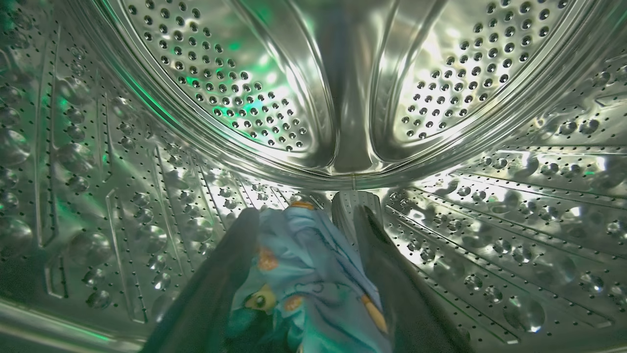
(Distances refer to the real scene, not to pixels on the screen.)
Pixel (58, 37) is how far from pixel (567, 32)? -> approximately 435 millimetres
Under 90 millimetres from the camera, pixel (567, 32)? Reply YES or NO. -> NO
Along the viewing direction, how far away is pixel (58, 37)? -> approximately 189 millimetres
